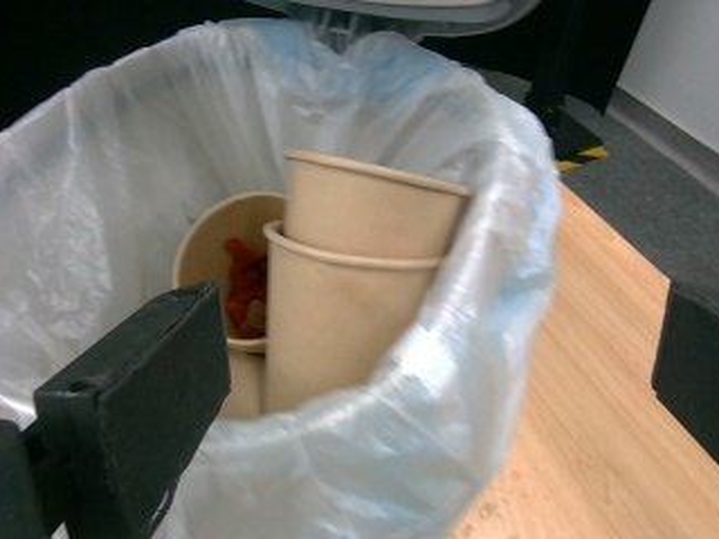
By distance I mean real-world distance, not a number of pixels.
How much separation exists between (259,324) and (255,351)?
5.4 cm

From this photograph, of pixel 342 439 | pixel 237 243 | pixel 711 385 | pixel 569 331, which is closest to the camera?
pixel 711 385

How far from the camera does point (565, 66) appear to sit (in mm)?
1330

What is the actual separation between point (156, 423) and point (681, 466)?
0.383 metres

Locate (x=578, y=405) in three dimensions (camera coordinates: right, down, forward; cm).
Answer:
(16.9, 10.5, 36.2)

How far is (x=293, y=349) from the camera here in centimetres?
18.2

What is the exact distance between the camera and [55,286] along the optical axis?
7.92 inches

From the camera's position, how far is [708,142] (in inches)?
53.36

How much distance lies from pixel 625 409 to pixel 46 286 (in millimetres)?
376

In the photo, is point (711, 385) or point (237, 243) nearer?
point (711, 385)

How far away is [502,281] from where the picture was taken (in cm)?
18.4

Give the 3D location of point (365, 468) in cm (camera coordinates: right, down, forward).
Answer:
(0.2, 4.9, 12.0)

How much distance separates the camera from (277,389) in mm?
196

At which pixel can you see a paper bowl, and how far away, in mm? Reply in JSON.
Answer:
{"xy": [221, 259], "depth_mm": 267}

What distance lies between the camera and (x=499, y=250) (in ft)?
0.539

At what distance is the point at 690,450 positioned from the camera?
335 mm

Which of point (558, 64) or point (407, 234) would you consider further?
point (558, 64)

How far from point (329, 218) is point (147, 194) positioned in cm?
12.6
